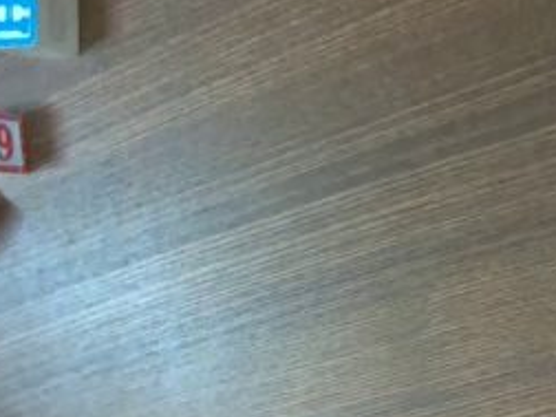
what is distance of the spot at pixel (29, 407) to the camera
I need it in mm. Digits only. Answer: 382
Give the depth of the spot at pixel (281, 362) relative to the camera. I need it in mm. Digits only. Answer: 329
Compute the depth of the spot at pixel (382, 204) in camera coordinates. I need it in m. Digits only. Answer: 0.31
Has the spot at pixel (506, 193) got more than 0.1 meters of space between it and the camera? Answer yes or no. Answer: yes
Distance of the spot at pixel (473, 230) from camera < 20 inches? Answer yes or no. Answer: yes
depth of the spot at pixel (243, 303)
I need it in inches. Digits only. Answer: 13
